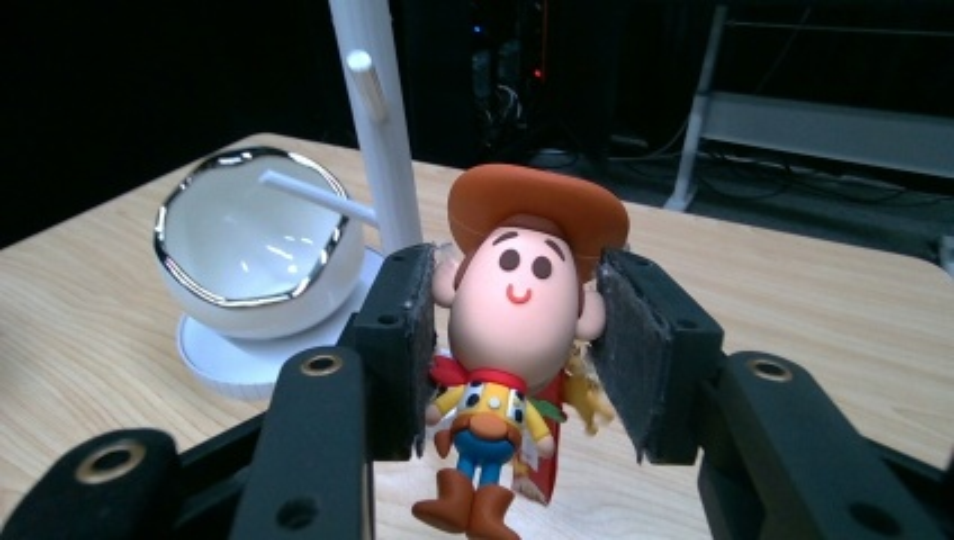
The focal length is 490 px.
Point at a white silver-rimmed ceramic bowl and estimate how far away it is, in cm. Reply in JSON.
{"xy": [259, 253], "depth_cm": 37.5}
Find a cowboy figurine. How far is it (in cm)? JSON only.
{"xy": [538, 219], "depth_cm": 9.3}
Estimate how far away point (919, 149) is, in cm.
125.9
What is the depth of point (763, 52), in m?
1.522
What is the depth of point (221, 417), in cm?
31.2
